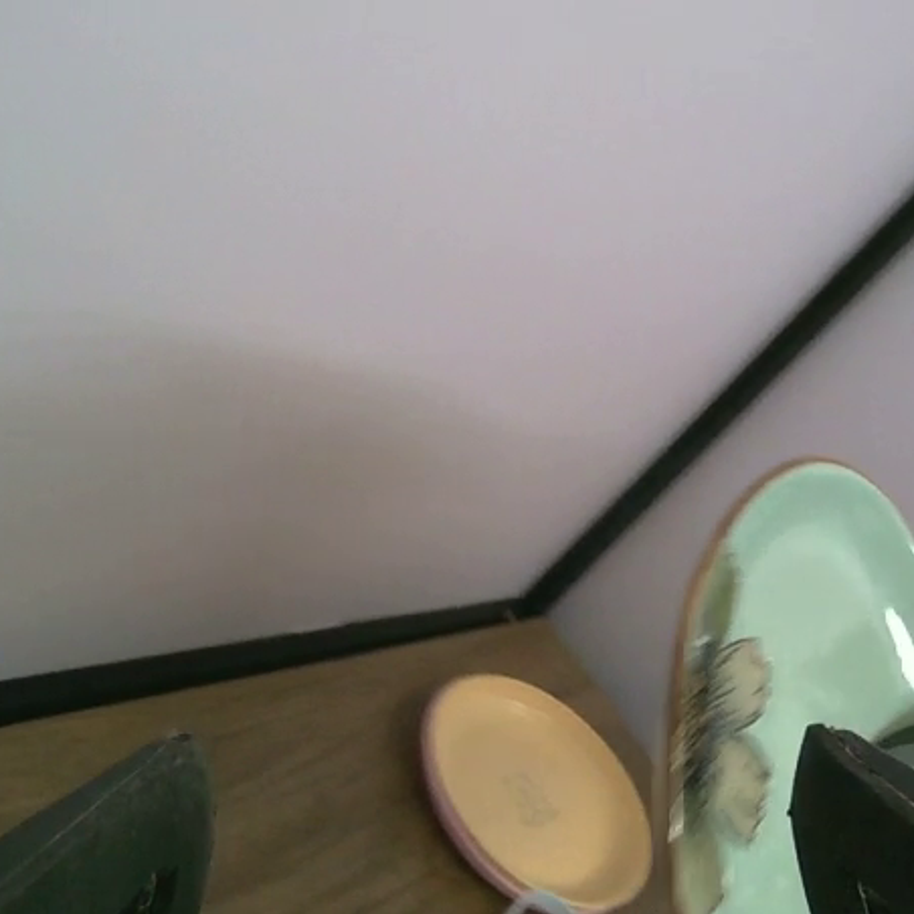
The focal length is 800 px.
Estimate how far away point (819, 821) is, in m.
0.09
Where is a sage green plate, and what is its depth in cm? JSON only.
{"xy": [815, 615], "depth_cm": 26.7}
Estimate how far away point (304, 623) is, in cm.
62.9
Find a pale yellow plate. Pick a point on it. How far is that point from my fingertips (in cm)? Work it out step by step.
Where the fingertips would meet: pixel (502, 780), depth: about 9.5 cm
Pale yellow plate: pixel (536, 799), depth: about 61.6 cm
Forward = object depth - fingertip depth = 61.6 - 9.5 = 52.1 cm
Right of the fingertips: about 3.0 cm
Down from the fingertips: about 20.5 cm
Total distance = sqrt(forward^2 + right^2 + down^2) = sqrt(52.1^2 + 3.0^2 + 20.5^2) = 56.1 cm
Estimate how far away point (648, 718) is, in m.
0.85
